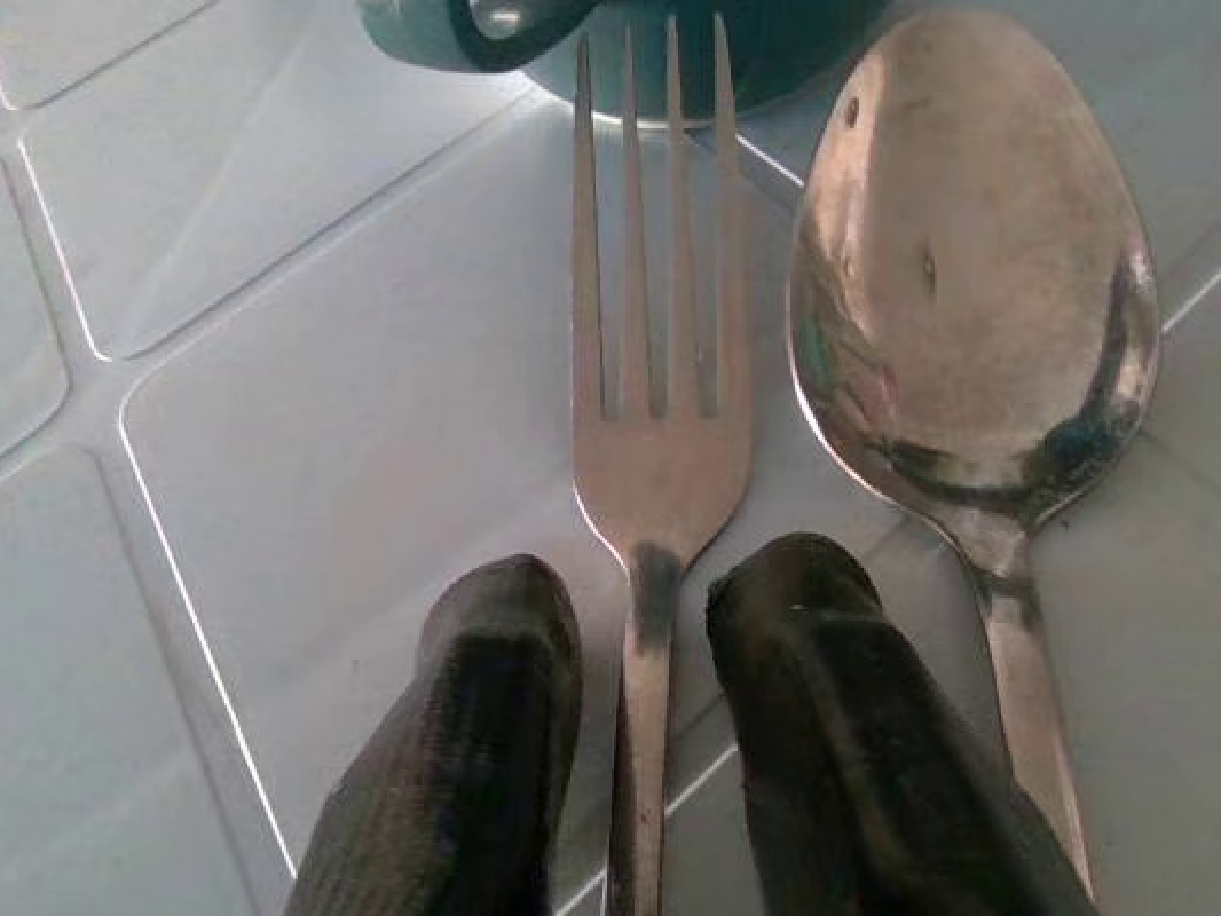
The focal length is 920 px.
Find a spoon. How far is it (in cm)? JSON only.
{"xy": [977, 278], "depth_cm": 11.0}
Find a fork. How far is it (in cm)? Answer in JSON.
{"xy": [663, 477], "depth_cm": 11.4}
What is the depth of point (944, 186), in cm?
11.1
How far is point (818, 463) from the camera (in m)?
0.115
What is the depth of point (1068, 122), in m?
0.113
